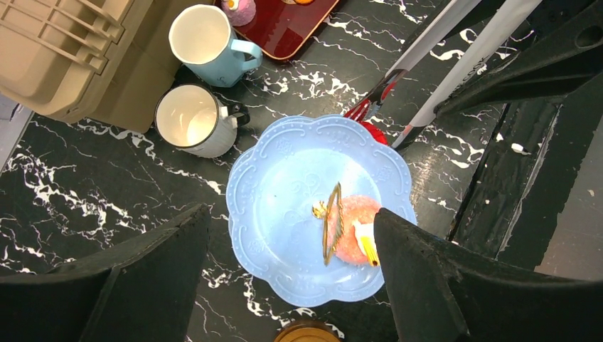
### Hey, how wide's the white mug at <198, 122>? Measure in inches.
3 inches wide.

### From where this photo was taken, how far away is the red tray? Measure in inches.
About 20 inches from the camera.

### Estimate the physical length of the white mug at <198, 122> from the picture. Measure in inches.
Around 5 inches long.

